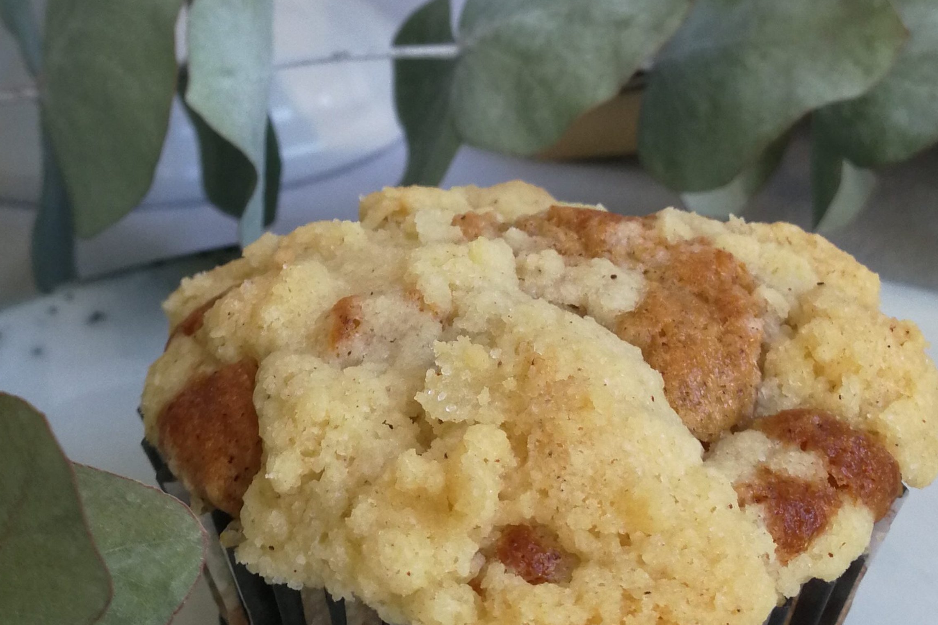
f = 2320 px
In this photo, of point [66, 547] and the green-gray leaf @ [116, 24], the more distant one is the green-gray leaf @ [116, 24].
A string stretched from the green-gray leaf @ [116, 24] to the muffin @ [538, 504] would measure 3.2 inches.
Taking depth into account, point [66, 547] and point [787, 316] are 3.5 inches apart.
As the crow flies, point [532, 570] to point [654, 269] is 1.7 inches.
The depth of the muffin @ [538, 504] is 8.3 inches.
